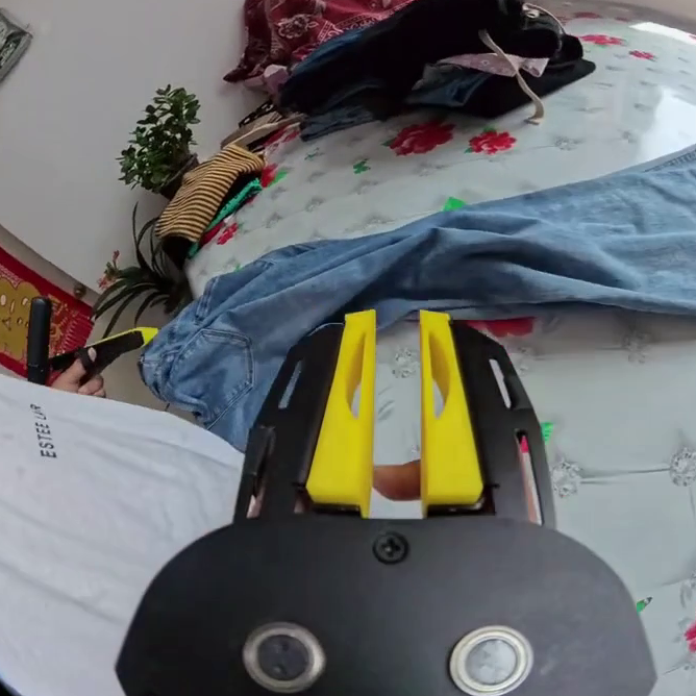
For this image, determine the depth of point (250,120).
120.0 cm
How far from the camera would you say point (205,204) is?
78.1 cm
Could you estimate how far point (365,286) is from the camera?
38.3 cm
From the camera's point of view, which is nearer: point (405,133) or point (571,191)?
point (571,191)
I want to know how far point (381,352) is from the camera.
37.5 cm
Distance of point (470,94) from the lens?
40.5 cm
